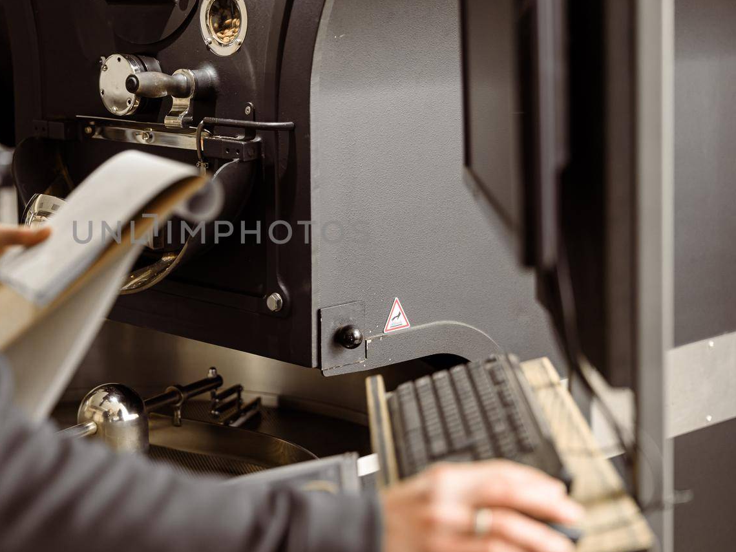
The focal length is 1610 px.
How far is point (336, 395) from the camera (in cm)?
274.3
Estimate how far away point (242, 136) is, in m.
2.328
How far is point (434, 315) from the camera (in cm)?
241.5
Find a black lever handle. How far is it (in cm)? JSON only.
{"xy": [159, 85], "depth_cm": 234.7}
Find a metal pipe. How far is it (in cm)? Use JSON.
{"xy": [184, 391], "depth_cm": 262.9}
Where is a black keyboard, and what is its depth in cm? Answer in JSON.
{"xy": [470, 418], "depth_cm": 178.7}
